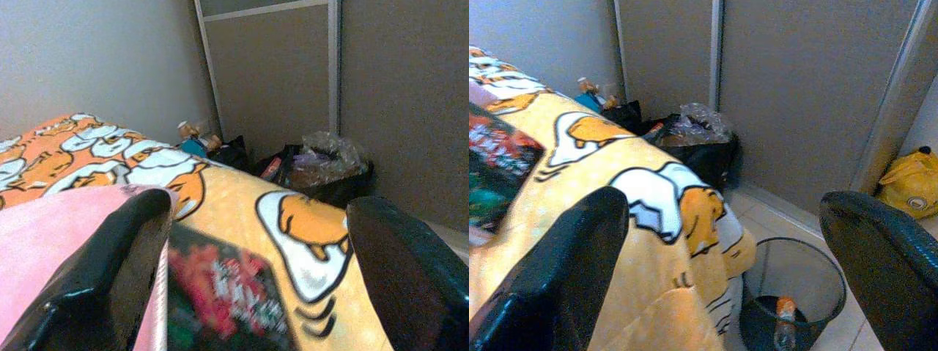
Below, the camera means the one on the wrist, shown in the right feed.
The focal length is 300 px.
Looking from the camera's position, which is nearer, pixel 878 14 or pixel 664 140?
pixel 878 14

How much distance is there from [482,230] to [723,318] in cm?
48.1

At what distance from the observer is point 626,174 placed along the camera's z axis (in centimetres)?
42.4

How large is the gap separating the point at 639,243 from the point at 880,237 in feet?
1.126

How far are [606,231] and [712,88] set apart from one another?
1.265 metres

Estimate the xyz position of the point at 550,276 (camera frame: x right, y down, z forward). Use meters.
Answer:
(-0.029, 0.021, 0.058)

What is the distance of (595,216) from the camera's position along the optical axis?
8.0 cm

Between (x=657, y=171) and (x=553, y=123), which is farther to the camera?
(x=553, y=123)

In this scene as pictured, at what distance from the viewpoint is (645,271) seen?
1.291 ft

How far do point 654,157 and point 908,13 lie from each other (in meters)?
0.787

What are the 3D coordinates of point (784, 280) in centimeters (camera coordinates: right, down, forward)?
(25.7, 33.1, 90.2)

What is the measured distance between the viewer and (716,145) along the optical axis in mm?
1153

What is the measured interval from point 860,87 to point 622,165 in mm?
811

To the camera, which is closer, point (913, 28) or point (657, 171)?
point (657, 171)

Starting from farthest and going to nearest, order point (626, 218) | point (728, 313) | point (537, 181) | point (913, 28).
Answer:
point (913, 28) > point (728, 313) > point (537, 181) > point (626, 218)

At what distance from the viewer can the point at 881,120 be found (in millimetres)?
882

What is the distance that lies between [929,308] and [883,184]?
4.578ft

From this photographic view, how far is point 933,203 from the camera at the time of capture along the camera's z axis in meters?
1.182

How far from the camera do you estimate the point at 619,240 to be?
9.8 cm

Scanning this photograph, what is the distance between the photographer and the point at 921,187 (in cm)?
116.7

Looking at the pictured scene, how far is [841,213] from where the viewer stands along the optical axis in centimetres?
8.9

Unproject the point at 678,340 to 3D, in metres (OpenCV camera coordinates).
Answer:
(-0.033, 0.258, 0.457)

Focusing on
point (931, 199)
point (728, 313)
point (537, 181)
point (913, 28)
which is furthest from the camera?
point (931, 199)
